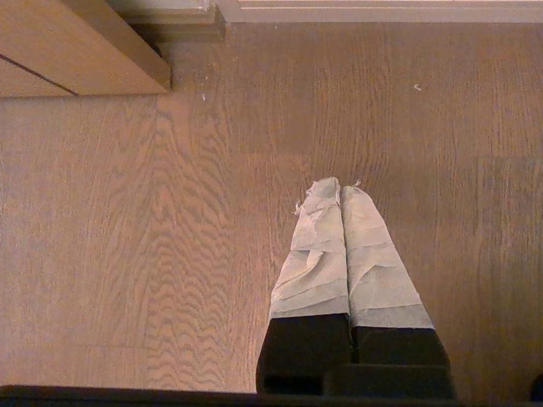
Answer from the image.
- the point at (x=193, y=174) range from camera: 647 mm.
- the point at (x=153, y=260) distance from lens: 650 mm.
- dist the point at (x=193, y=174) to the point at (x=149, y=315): 255 mm.
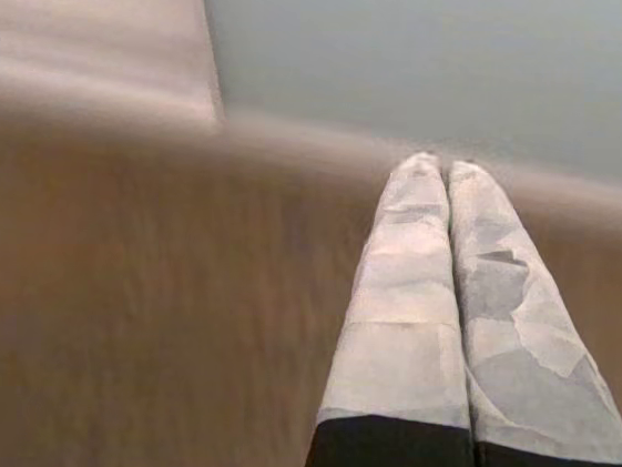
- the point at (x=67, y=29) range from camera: 910 mm.
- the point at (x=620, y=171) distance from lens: 740 mm.
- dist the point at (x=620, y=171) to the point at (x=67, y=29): 685 mm.
